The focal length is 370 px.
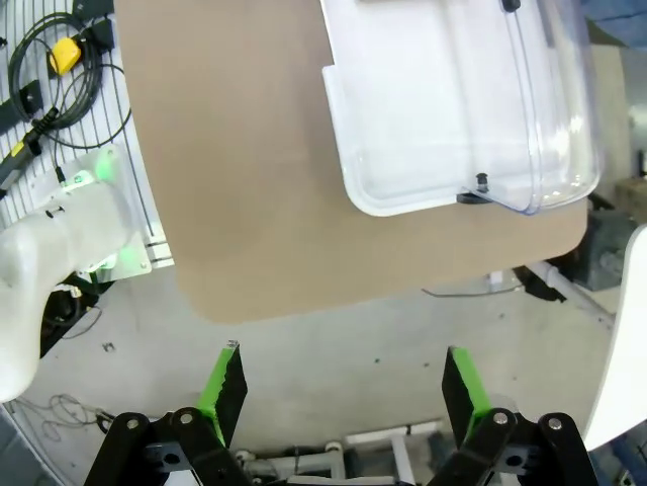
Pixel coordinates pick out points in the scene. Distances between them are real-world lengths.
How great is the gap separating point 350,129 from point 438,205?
0.135 metres

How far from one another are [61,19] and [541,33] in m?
0.776

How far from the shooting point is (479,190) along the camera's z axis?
15.13 inches

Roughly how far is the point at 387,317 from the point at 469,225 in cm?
114.9

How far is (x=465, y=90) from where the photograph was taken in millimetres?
394

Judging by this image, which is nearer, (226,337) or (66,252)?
(66,252)

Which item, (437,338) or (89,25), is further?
(437,338)

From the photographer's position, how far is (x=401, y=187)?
43.2 centimetres

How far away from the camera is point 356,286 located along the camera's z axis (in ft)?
1.578

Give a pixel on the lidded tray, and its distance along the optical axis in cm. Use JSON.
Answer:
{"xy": [435, 112], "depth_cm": 40.3}

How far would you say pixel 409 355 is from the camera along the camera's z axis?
163.0cm

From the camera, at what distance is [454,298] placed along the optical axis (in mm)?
1541

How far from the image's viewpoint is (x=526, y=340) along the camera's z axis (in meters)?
1.642

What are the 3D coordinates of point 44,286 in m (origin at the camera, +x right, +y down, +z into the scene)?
(-0.358, 0.044, 0.363)

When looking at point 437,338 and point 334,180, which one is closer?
point 334,180

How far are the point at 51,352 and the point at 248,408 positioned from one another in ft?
3.940

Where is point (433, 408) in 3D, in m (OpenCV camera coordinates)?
(0.548, 0.825, 1.753)

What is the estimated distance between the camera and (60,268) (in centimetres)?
40.5
